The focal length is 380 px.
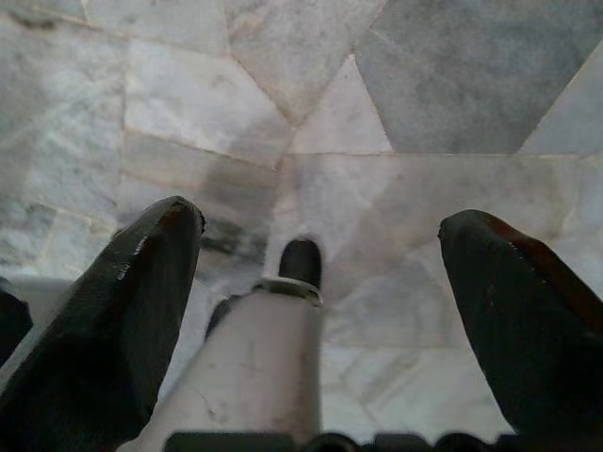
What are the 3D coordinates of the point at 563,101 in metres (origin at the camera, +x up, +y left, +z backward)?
(0.191, -0.412, -0.602)

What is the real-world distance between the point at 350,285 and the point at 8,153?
0.641 metres

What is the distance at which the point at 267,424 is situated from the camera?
0.140 metres

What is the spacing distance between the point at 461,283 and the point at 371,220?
0.544 meters

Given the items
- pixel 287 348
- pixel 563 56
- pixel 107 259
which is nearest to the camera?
pixel 107 259

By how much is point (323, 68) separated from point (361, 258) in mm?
320

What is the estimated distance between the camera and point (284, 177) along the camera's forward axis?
636 mm

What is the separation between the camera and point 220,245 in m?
0.645

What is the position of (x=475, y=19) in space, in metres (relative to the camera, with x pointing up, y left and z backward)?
(0.322, -0.272, -0.603)

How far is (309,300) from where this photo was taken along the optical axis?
28.7 cm

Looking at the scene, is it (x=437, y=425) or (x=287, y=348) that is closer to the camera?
(x=287, y=348)

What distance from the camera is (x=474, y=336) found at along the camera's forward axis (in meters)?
0.088

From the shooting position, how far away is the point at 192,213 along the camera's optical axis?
0.095m

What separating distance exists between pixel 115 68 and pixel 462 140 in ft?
1.951

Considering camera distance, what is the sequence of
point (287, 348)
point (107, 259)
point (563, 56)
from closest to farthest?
point (107, 259), point (287, 348), point (563, 56)

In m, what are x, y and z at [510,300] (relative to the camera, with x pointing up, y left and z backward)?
(-0.015, -0.039, -0.072)

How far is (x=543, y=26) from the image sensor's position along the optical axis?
0.598 m

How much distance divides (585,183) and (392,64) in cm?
36.3

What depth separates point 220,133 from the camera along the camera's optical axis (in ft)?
2.096

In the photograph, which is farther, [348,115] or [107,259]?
[348,115]

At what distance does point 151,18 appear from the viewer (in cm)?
63.8

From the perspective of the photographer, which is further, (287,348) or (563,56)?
(563,56)

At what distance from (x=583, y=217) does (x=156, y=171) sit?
708mm
